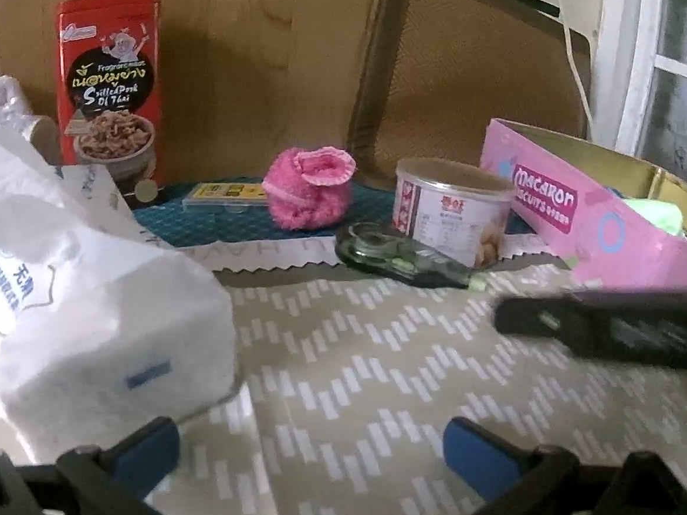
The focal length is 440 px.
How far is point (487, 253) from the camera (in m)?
0.273
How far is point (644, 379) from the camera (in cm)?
19.1
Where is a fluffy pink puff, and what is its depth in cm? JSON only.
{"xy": [310, 195], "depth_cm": 28.1}
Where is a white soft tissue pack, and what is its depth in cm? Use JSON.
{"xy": [95, 317], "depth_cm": 11.7}
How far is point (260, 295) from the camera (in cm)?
23.2
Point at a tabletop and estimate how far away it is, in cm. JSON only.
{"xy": [365, 339], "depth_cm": 20.6}
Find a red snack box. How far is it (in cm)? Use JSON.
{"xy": [107, 88], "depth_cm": 27.8}
